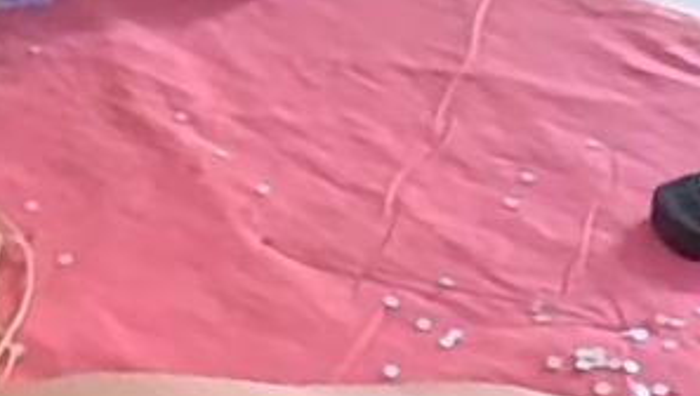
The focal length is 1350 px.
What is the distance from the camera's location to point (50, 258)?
0.52 meters

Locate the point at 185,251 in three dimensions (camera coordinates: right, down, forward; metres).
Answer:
(-0.065, 0.021, 0.530)

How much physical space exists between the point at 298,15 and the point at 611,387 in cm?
29.6

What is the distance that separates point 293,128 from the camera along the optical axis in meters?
0.59

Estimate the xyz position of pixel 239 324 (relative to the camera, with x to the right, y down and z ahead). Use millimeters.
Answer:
(-41, 47, 501)

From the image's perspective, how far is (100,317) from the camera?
49.8 cm

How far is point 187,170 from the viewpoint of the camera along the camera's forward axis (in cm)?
56.4

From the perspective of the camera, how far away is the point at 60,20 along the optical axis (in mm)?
665

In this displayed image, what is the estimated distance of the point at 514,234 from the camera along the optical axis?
1.766 ft

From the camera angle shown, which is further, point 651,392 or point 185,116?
point 185,116

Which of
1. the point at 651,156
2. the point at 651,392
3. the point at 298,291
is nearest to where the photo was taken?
the point at 651,392

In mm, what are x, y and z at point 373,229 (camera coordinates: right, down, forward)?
(9, 13, 536)

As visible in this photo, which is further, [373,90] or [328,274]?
[373,90]

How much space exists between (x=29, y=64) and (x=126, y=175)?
99 millimetres

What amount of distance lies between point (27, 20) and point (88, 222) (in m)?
0.17

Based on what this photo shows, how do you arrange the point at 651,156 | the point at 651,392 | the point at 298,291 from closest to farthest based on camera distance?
the point at 651,392, the point at 298,291, the point at 651,156

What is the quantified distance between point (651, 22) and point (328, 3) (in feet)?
0.54

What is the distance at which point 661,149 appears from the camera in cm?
58.9

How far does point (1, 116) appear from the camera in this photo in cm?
59.7

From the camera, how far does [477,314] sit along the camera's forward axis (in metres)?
0.50

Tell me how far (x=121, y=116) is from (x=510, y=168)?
17.4cm

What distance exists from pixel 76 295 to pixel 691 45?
326mm

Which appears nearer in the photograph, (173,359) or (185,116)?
(173,359)
